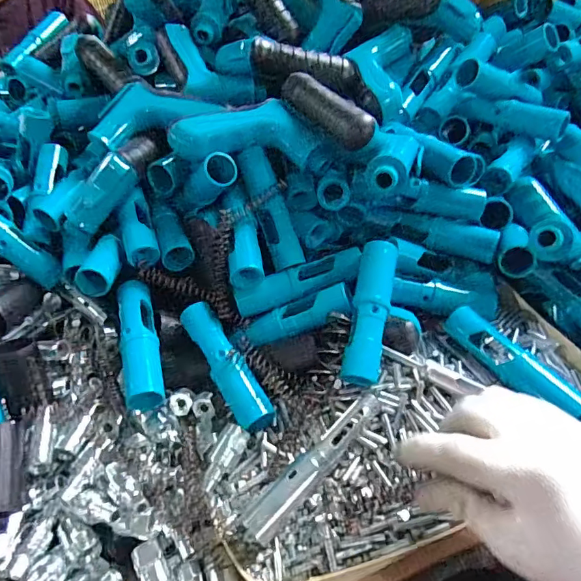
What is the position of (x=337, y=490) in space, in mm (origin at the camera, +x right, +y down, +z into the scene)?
(34, 145, 353)

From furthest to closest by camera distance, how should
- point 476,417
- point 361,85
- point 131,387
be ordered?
1. point 361,85
2. point 131,387
3. point 476,417

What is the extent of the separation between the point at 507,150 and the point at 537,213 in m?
0.08

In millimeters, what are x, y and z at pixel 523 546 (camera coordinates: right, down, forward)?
(124, 136, 258)

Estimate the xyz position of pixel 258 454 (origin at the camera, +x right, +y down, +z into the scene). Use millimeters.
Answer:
(-25, 128, 378)

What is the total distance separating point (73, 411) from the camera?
15.73 inches

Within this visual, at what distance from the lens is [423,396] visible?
0.39 m

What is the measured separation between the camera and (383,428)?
377 millimetres

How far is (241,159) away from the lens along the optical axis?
1.535ft

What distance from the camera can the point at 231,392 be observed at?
0.40 metres

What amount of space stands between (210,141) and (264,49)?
0.12 metres

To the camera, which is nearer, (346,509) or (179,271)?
(346,509)

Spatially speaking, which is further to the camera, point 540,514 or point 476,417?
point 476,417

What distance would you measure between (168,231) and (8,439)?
0.22 metres

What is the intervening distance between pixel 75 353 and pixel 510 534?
1.249ft

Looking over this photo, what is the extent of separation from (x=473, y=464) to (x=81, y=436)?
294mm

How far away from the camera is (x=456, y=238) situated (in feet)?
1.48

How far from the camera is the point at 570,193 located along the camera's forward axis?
19.42 inches

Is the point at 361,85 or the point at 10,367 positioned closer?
the point at 10,367

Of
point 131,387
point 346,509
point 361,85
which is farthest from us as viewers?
point 361,85

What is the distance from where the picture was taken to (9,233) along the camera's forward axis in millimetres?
471

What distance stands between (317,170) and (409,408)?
22.6cm

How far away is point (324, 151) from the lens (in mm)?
447
